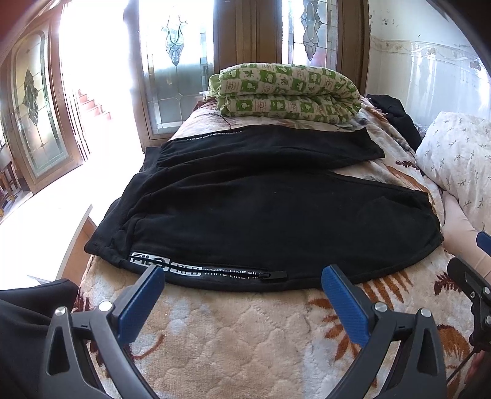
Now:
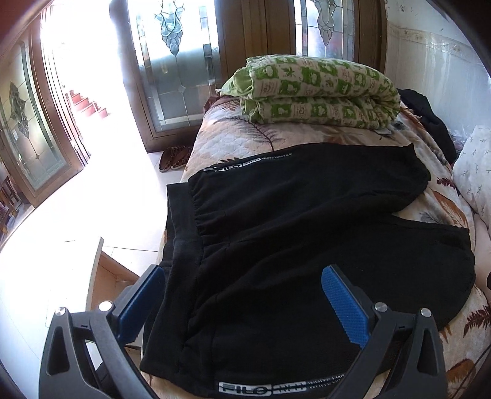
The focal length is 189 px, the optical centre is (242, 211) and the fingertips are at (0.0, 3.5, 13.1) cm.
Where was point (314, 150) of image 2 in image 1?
[263, 129]
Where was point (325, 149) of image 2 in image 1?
[274, 129]
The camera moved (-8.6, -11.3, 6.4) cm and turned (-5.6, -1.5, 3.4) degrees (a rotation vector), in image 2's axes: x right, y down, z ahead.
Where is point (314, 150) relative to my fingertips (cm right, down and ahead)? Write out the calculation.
Match in image 1: (263, 129)
Lens distortion: too large to triangulate
Depth ~ 30.0 cm
Right of the camera ~ 12.5 cm
Down from the camera ~ -10.5 cm
Offset = (right, down, depth) - fingertips = (12.5, -10.5, 30.0) - (0.0, 3.5, 13.1) = (12.5, -14.0, 16.9) cm
Would the fingertips close on that exact spot? no
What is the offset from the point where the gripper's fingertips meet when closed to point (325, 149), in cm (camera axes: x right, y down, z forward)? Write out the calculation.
Match in image 1: (274, 129)
Lens distortion: too large to triangulate
Depth ~ 30.0 cm
Right of the camera ~ 14.8 cm
Down from the camera ~ -11.0 cm
Offset = (right, down, depth) - fingertips = (14.8, -11.0, 30.0) - (0.0, 3.5, 13.1) = (14.8, -14.5, 16.9) cm
Would the fingertips close on that exact spot? no
